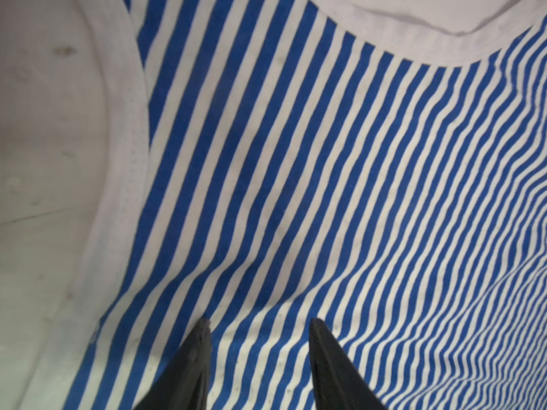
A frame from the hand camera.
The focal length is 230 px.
Work out how far the surface at (345, 366) is from the camera's viewpoint. Roughly is fine. Reply in plain English. Answer: 3 inches.
I'm trying to tell which is farther from the camera, the surface at (506, 360) or the surface at (400, 367). Reply in plain English. Answer: The surface at (506, 360).
Estimate the distance between the camera and the surface at (120, 235). Roughly is fine. Reply in plain English. Answer: Around 3 inches.
Depth-wise, which is further back, the surface at (180, 222) or the surface at (277, 338)? Reply in plain English. Answer: The surface at (277, 338), by depth.
